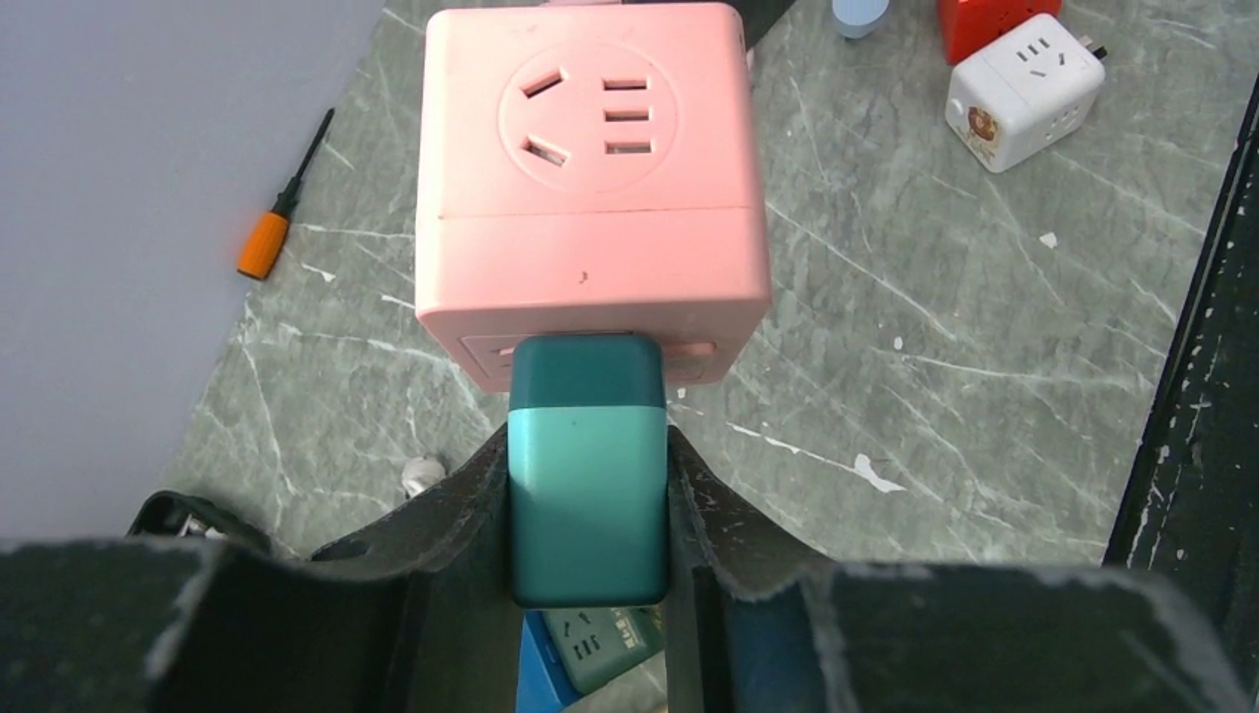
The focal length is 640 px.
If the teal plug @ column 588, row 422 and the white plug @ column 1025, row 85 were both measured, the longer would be the white plug.
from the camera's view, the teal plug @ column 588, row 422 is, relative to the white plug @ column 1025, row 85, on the left.
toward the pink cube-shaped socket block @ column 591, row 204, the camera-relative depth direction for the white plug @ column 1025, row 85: closer
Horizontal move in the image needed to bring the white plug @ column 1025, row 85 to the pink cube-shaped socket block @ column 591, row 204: left.
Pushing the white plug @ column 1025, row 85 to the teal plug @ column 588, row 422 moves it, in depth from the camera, closer
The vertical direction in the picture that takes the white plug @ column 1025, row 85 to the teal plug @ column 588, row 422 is down.
